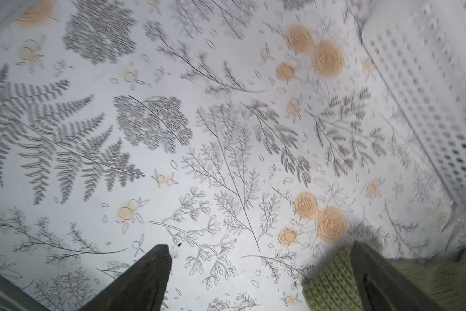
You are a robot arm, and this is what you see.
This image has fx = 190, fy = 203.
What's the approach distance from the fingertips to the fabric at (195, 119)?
around 12.1 cm

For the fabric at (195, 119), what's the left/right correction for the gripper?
left by 6.3 cm

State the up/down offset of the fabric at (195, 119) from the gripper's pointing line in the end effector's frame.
up by 2.2 cm

